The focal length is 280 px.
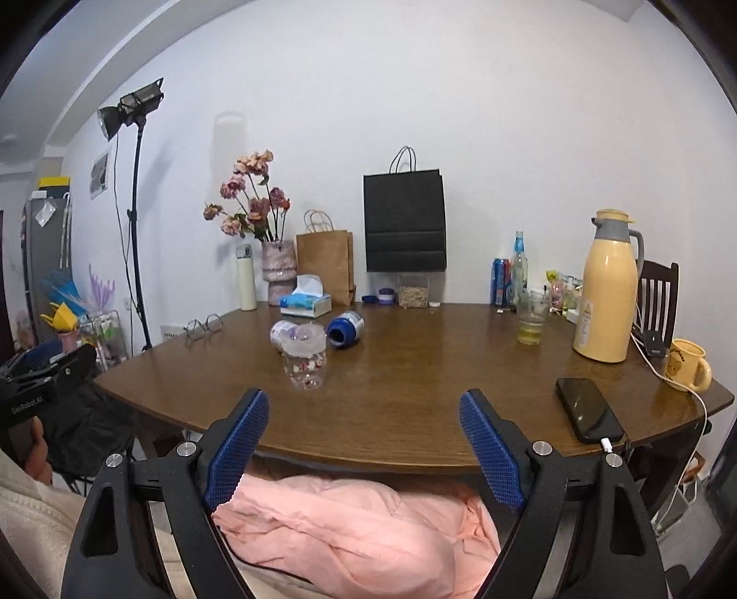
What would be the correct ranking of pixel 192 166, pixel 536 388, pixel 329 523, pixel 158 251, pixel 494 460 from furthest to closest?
pixel 158 251 > pixel 192 166 > pixel 536 388 > pixel 329 523 > pixel 494 460

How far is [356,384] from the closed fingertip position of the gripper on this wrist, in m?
0.320

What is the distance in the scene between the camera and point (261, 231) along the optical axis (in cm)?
94.5

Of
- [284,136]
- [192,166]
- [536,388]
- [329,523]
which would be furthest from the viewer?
[192,166]

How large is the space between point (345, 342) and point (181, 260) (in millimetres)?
1125

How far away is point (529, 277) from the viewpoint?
0.910m

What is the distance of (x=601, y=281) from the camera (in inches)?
16.03

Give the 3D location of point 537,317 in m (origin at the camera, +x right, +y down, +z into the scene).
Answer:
(0.384, 0.010, 0.544)

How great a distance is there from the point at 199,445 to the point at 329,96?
121.1 centimetres

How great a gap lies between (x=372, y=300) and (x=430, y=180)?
462 millimetres

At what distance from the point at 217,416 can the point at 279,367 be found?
7.08 inches

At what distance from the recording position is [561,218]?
824 millimetres

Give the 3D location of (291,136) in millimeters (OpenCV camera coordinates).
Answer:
(-291, -704, 949)

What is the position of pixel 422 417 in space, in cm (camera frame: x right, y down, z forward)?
(7.5, 13.5, 34.4)

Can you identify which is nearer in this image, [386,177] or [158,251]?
[386,177]

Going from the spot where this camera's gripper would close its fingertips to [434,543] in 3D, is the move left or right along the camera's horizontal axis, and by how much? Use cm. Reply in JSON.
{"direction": "right", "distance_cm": 6.5}

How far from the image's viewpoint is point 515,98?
736mm

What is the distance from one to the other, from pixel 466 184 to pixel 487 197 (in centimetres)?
8.6

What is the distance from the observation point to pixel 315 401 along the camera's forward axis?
0.391m

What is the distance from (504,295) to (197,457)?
3.273ft

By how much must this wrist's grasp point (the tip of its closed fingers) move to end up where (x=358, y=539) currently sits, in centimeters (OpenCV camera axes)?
(-0.6, 17.4, 7.2)

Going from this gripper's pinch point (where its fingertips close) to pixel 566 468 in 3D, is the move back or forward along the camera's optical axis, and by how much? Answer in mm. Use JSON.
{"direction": "back", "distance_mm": 73}

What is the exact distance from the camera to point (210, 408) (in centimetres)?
35.8

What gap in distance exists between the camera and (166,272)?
4.060 feet

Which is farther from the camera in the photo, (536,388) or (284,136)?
(284,136)

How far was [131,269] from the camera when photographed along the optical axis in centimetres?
130.2

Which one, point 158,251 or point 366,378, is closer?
point 366,378
